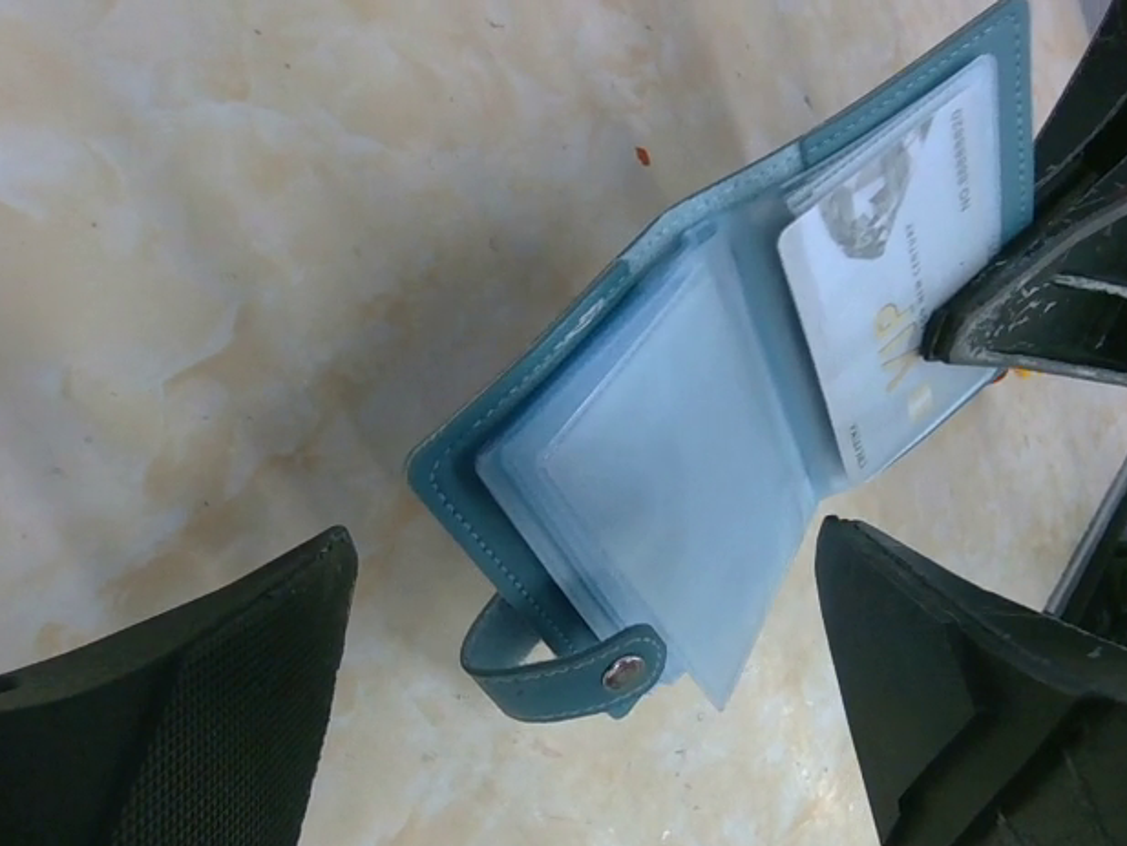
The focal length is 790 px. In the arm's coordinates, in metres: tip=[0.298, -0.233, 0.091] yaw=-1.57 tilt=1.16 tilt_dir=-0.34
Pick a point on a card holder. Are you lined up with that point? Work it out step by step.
Card holder: at (625, 479)
Where the gripper would land, going straight down: (597, 541)
Gap right in the picture ≈ 0.001 m
Gap up in the picture ≈ 0.012 m
Picture right, in the arm's axes = (cos(yaw), sin(yaw)) = (cos(-1.57), sin(-1.57)) = (0.001, -1.000)
Picture up, in the arm's axes = (-sin(yaw), cos(yaw)) = (1.000, 0.001)
Move = gap right * picture right + gap up * picture up = 0.001 * (0.001, -1.000) + 0.012 * (1.000, 0.001) = (0.012, -0.001) m
Target = tip + move = (0.298, -0.233) + (0.012, -0.001) = (0.310, -0.234) m
Distance to move = sqrt(0.012^2 + (-0.001)^2) = 0.012 m
Lined up (within 0.02 m)? 0.012 < 0.02, so yes
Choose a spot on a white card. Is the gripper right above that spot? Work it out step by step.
White card: at (894, 238)
Where the gripper would land, going straight down: (597, 541)
Gap right in the picture ≈ 0.053 m
Gap up in the picture ≈ 0.065 m
Picture right, in the arm's axes = (cos(yaw), sin(yaw)) = (cos(-1.57), sin(-1.57)) = (0.001, -1.000)
Picture up, in the arm's axes = (-sin(yaw), cos(yaw)) = (1.000, 0.001)
Move = gap right * picture right + gap up * picture up = 0.053 * (0.001, -1.000) + 0.065 * (1.000, 0.001) = (0.065, -0.053) m
Target = tip + move = (0.298, -0.233) + (0.065, -0.053) = (0.363, -0.286) m
Distance to move = sqrt(0.065^2 + (-0.053)^2) = 0.084 m
Lined up (within 0.02 m)? 0.084 >= 0.02, so no
